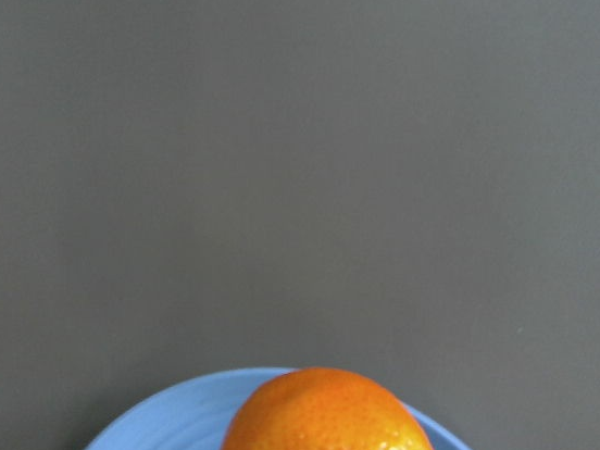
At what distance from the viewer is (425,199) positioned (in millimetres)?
234

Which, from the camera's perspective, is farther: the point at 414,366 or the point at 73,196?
the point at 73,196

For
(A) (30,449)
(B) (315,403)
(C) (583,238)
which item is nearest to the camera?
(B) (315,403)

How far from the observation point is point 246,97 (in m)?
0.248

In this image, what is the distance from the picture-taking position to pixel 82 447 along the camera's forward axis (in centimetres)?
24.7

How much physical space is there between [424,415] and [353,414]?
0.110 meters

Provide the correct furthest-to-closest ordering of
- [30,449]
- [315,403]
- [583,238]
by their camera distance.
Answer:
[30,449] → [583,238] → [315,403]

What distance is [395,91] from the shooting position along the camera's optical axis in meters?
0.239

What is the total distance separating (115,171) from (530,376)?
21.9 centimetres

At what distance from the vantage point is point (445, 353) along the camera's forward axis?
0.750 feet

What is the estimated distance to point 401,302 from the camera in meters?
0.233

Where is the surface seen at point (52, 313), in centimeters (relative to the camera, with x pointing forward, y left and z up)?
(25.4, 12.7, -4.6)

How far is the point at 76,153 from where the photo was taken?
0.258 metres

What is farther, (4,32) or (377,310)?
(4,32)

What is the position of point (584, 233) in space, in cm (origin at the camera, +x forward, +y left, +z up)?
(22.4, -12.4, -0.4)

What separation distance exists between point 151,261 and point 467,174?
0.157 m

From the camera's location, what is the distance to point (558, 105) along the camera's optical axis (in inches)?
9.01

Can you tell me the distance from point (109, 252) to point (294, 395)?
153 millimetres

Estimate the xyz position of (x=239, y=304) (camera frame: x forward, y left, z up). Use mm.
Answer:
(242, 29, -39)

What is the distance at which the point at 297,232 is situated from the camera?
241 mm

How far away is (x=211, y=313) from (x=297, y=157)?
8.7cm

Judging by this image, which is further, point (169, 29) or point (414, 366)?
point (169, 29)

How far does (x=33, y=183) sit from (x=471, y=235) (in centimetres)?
22.1
